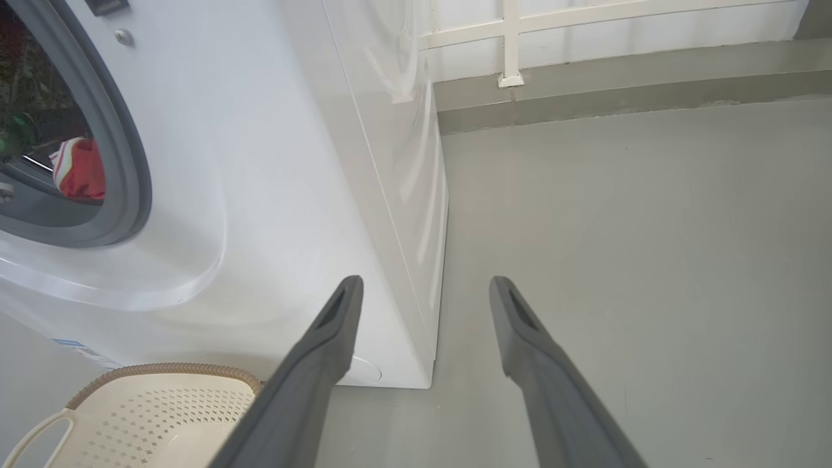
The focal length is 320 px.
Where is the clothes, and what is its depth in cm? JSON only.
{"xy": [81, 173], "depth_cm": 29.6}
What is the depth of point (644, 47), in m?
0.847
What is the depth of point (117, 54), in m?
0.159
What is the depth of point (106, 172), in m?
0.219
